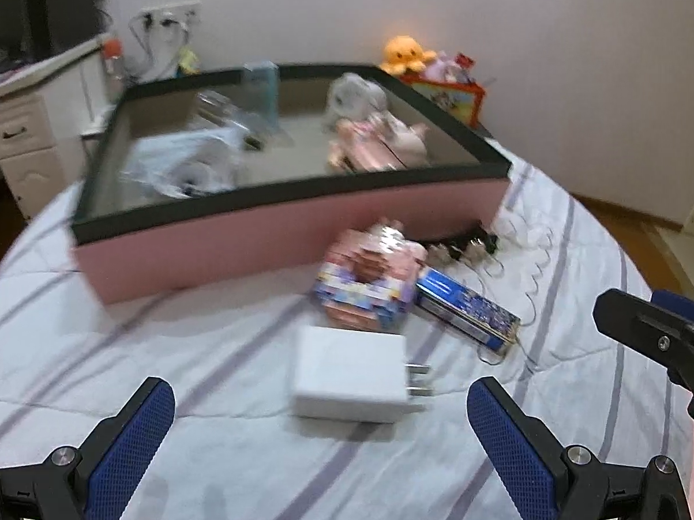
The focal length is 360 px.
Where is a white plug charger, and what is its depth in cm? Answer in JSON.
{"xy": [352, 381], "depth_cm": 14.4}
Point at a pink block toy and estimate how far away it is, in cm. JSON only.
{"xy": [367, 279], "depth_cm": 18.6}
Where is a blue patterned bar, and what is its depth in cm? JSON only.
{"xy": [468, 311], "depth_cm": 18.3}
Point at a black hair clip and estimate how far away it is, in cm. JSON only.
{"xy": [465, 245], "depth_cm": 22.5}
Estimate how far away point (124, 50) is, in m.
1.046
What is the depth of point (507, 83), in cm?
120.7
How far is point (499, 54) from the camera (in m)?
1.113
